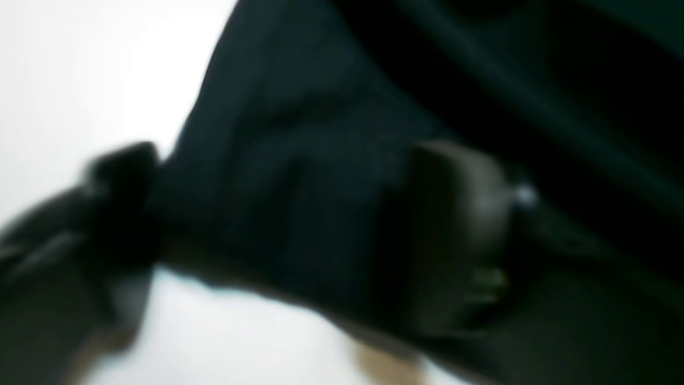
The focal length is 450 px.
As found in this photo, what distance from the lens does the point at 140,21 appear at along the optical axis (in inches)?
4.84

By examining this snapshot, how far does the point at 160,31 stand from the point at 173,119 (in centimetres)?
2.9

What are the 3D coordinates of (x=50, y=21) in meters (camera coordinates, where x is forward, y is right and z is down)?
(0.115, -0.080, -0.047)

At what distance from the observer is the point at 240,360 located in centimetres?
10.8

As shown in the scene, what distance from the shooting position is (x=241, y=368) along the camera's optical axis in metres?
0.11

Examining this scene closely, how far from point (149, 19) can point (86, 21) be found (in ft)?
0.06

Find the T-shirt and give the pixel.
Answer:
(575, 20)

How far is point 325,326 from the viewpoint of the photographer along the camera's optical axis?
0.363 ft

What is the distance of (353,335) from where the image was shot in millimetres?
112

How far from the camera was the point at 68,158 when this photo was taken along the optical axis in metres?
0.11

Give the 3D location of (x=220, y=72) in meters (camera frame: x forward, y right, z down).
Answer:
(0.121, -0.034, -0.033)

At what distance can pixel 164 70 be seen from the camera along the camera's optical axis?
0.396ft

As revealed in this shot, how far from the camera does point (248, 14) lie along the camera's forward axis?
0.13 m

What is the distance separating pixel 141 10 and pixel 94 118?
0.04 metres
